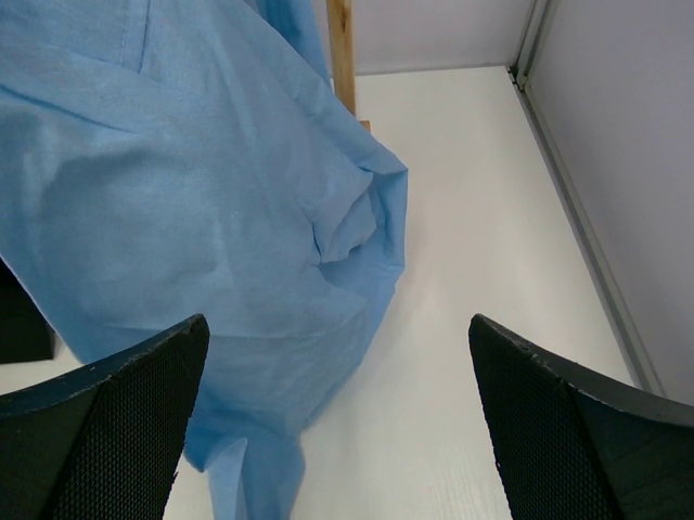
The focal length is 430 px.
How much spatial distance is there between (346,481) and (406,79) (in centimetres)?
57.9

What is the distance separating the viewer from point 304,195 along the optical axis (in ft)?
0.79

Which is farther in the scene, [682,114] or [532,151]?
[532,151]

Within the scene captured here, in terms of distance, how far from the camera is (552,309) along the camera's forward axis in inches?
17.59

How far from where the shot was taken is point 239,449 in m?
0.32

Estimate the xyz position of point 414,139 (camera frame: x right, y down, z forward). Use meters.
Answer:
(0.096, -0.175, 0.598)

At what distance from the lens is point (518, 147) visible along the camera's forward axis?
0.58m

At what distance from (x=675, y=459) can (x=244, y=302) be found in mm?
187

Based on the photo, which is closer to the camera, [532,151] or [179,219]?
[179,219]

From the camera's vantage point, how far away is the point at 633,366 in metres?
0.41

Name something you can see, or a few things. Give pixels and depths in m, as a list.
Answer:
- shirt (184,206): 0.187 m

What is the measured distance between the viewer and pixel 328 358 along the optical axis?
30.4 cm

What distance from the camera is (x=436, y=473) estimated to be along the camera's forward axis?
37.0cm

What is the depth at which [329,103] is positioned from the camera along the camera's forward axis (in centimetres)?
27.2

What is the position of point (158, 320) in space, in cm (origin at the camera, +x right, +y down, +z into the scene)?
(-9.4, 2.8, 21.2)

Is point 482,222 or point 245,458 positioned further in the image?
point 482,222

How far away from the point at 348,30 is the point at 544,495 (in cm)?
30.5

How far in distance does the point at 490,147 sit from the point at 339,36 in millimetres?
342
